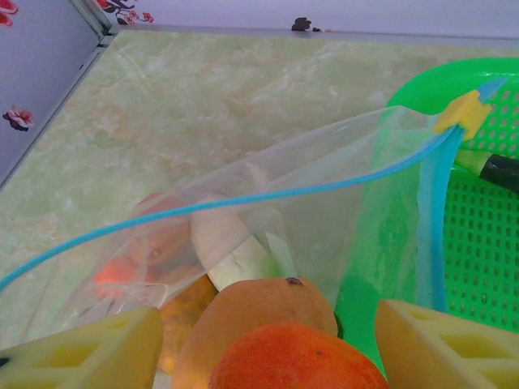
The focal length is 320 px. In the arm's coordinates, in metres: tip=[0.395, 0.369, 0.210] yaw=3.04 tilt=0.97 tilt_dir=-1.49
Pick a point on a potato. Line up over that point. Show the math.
Potato: at (251, 304)
Going straight down, the gripper lands at: (272, 321)
Error right in the picture ≈ -0.017 m
Error up in the picture ≈ 0.012 m
Picture right, in the arm's axes = (cos(yaw), sin(yaw)) = (cos(3.04), sin(3.04)) = (-0.995, 0.101)
Picture up, in the arm's axes = (-sin(yaw), cos(yaw)) = (-0.101, -0.995)
Move = error right × picture right + error up × picture up = -0.017 × (-0.995, 0.101) + 0.012 × (-0.101, -0.995) = (0.016, -0.014) m
Goal = tip + move = (0.395, 0.369) + (0.016, -0.014) = (0.411, 0.355) m
Length of the move = √(0.016² + (-0.014)²) = 0.021 m
Lined up already (within 0.02 m)? 0.021 ≥ 0.02, so no
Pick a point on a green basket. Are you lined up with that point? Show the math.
Green basket: at (482, 211)
Going straight down, the gripper lands at: (272, 321)
Error right in the picture ≈ 0.141 m
Error up in the picture ≈ 0.103 m
Picture right, in the arm's axes = (cos(yaw), sin(yaw)) = (cos(3.04), sin(3.04)) = (-0.995, 0.101)
Picture up, in the arm's axes = (-sin(yaw), cos(yaw)) = (-0.101, -0.995)
Move = error right × picture right + error up × picture up = 0.141 × (-0.995, 0.101) + 0.103 × (-0.101, -0.995) = (-0.151, -0.088) m
Goal = tip + move = (0.395, 0.369) + (-0.151, -0.088) = (0.244, 0.281) m
Length of the move = √((-0.151)² + (-0.088)²) = 0.175 m
Lined up (within 0.02 m)? 0.175 ≥ 0.02, so no
